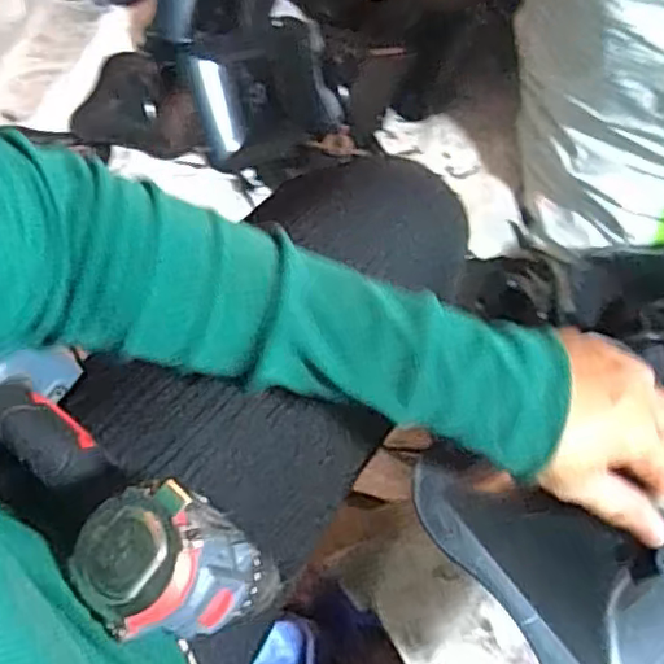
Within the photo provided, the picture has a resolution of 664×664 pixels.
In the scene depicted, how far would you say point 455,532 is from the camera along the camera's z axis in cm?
43.8

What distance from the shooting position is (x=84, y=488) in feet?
1.235

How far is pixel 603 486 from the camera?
14.65 inches

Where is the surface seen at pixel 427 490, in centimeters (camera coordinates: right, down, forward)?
(5.5, 9.1, 45.2)

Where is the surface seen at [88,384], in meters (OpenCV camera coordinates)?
(-0.143, 0.030, 0.451)

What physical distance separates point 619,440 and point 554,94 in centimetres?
60.8

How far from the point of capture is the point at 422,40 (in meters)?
1.110

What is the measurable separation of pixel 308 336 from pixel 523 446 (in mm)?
111

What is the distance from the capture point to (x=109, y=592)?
1.104ft

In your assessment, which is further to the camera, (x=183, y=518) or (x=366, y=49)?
(x=366, y=49)

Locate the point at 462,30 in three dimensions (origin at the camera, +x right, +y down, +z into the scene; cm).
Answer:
(18.7, -43.3, 107.1)

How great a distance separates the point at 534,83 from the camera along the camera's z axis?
0.891 metres

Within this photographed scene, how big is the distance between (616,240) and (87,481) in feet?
2.461

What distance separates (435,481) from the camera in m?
0.454

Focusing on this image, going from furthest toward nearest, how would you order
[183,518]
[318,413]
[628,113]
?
[628,113] → [318,413] → [183,518]

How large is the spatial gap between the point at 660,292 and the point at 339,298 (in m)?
0.584

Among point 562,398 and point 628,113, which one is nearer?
point 562,398

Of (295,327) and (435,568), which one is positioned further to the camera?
(435,568)

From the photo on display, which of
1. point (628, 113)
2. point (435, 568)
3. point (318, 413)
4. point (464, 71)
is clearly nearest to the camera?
point (318, 413)

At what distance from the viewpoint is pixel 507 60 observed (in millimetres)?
1038

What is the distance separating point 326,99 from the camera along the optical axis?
1.024 metres

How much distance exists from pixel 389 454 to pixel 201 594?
1.735 ft

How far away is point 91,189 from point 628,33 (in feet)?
1.829
